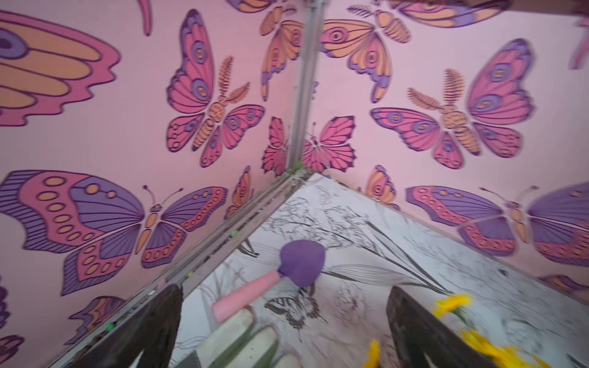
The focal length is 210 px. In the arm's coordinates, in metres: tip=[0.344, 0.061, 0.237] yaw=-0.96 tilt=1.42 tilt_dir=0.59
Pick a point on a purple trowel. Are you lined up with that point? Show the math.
Purple trowel: pixel (301, 268)
Going straight down, the gripper lands: below the image
Gap right in the image ≈ 0.049 m
Gap up in the image ≈ 0.154 m
Image right, in the arm's axes = (cos(yaw), sin(yaw)) = (cos(-0.96), sin(-0.96)) = (0.574, -0.819)
Image up, in the arm's axes = (-sin(yaw), cos(yaw)) = (0.819, 0.574)
Move = gap right × image right + gap up × image up = 0.049 × (0.574, -0.819) + 0.154 × (0.819, 0.574) = (0.154, 0.048) m
Target = tip + move = (0.344, 0.061) + (0.154, 0.048) = (0.498, 0.109) m
Length of the move = √(0.154² + 0.048²) = 0.161 m
Lined up (within 0.02 m)? 0.161 ≥ 0.02, so no
